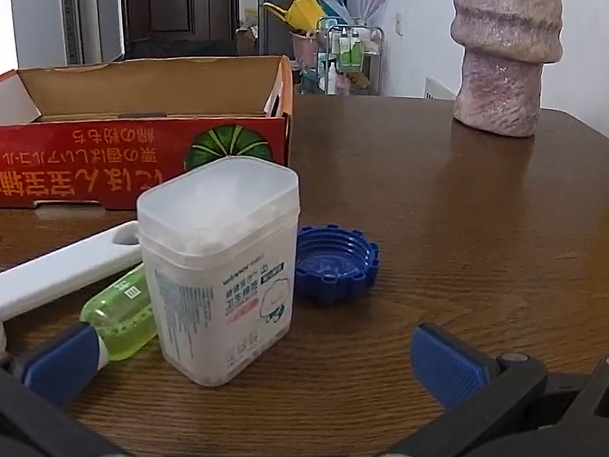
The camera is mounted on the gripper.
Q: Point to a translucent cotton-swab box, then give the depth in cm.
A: (220, 263), 16.8 cm
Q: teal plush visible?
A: No.
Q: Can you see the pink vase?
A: Yes.
